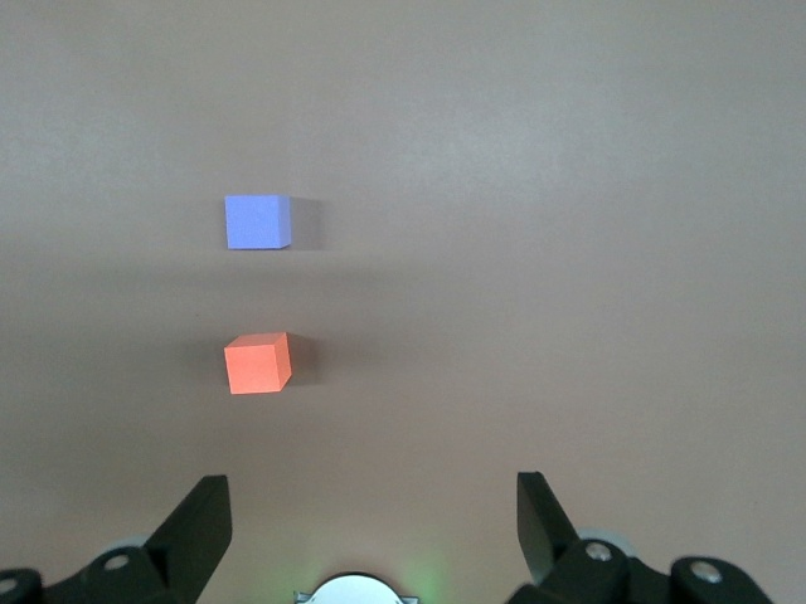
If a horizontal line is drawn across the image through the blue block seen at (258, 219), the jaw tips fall below it.
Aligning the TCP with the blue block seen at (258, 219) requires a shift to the left.
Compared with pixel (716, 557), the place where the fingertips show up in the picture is higher.
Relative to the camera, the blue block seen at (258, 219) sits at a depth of 21.8 inches.
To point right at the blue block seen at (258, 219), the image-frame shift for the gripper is up.
